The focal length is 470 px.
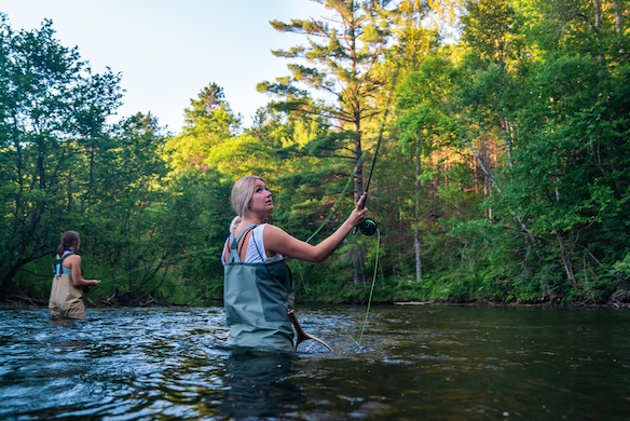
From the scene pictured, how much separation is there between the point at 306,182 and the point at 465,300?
1111cm

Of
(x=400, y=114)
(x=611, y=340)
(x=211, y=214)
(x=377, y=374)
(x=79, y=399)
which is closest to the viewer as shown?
(x=79, y=399)

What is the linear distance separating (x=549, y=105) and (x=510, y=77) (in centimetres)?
258

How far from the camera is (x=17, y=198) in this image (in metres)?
16.2

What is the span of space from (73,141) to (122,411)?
18.2 metres

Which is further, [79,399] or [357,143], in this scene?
[357,143]

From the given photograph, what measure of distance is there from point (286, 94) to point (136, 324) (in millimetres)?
19083

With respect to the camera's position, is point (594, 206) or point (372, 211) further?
point (372, 211)

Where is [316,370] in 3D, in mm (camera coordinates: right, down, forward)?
(15, 1363, 4022)

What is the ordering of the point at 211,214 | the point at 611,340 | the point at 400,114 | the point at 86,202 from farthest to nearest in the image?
the point at 211,214
the point at 400,114
the point at 86,202
the point at 611,340

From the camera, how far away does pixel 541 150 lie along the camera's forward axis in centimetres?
1619

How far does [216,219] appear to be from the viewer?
31169 millimetres

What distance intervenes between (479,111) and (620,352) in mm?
15513

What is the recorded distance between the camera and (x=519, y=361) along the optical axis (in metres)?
4.65

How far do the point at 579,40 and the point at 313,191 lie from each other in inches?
594

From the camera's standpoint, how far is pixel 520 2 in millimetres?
23299

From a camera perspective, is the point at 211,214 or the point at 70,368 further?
the point at 211,214

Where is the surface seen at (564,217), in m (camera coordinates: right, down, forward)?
(8.69, 0.24, 16.30)

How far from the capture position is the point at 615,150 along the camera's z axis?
53.7 ft

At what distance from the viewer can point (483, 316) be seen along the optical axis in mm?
11537

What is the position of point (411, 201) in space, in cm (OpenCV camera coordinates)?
(567, -54, 2770)

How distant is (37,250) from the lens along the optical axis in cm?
1629

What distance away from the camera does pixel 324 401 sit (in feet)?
9.85
